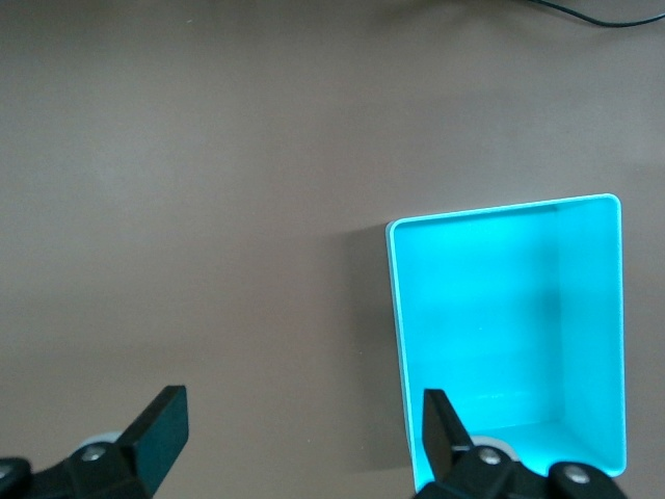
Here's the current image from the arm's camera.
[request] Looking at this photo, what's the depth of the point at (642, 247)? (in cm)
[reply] It's roughly 52.0 cm from the lens.
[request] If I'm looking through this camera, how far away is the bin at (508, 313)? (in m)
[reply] Roughly 0.529 m.
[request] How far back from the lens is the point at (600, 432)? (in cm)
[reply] I'd say 48.3 cm.
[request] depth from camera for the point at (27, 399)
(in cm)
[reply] I'd say 53.1 cm.
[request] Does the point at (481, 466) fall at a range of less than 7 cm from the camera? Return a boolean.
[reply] false
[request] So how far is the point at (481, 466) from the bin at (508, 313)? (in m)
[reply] 0.470 m
